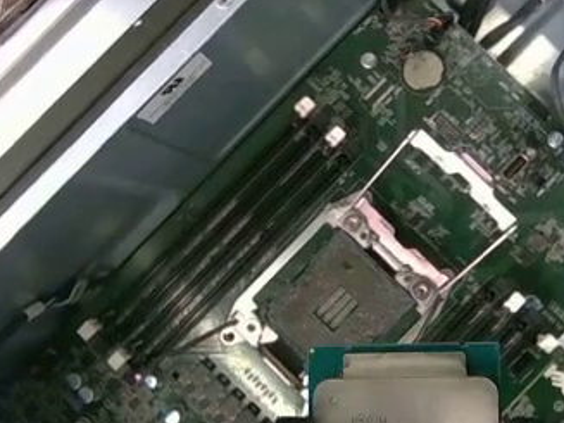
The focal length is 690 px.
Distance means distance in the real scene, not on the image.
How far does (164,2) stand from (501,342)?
0.22m

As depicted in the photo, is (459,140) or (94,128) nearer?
(94,128)

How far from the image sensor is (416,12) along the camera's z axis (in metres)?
0.34

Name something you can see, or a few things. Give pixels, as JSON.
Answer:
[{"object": "cpu cover", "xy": [473, 190]}]

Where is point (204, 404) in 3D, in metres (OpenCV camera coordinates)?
(-0.037, 0.093, 0.343)

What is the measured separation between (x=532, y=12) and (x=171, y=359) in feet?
0.83

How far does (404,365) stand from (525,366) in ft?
0.57

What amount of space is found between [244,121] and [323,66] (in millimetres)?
49

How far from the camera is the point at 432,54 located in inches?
12.93

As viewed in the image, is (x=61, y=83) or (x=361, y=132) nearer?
(x=361, y=132)

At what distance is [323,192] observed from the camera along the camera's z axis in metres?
0.34

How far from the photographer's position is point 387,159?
0.34 metres

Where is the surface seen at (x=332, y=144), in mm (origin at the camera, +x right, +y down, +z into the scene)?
(24, -32, 326)

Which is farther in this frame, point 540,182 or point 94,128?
point 540,182

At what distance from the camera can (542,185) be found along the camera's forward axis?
1.060ft

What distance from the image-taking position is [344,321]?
0.33m

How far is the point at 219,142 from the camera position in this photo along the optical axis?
1.078 feet

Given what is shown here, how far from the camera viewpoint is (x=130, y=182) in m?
0.28
